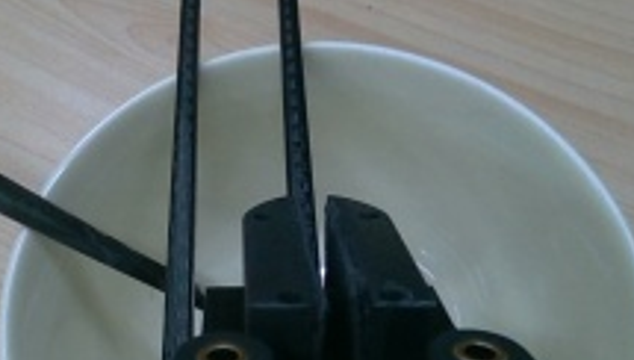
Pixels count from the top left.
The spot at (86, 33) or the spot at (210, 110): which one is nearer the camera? spot at (210, 110)
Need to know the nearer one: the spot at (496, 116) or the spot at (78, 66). spot at (496, 116)
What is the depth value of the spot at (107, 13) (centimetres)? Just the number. 26.2
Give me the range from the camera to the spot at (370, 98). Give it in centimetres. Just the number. 15.7
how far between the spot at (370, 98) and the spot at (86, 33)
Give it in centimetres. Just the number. 15.1
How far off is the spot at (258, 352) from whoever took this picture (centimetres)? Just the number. 6.9
